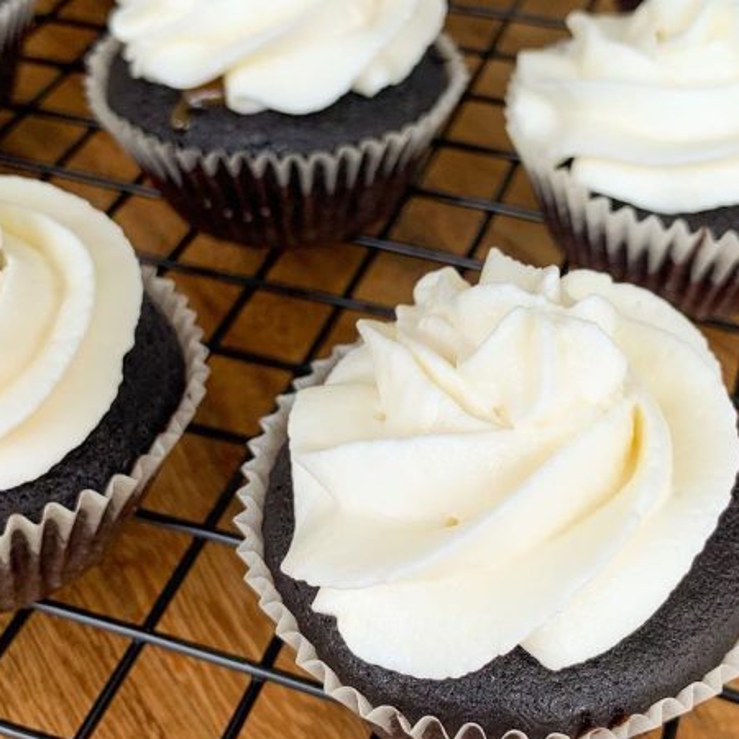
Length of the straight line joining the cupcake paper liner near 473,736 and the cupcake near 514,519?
28 mm
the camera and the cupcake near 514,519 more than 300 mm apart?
no
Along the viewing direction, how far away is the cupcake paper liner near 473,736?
225 mm
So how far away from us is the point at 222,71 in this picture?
304 mm
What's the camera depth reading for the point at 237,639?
270 mm
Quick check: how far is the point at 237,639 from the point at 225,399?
49 mm
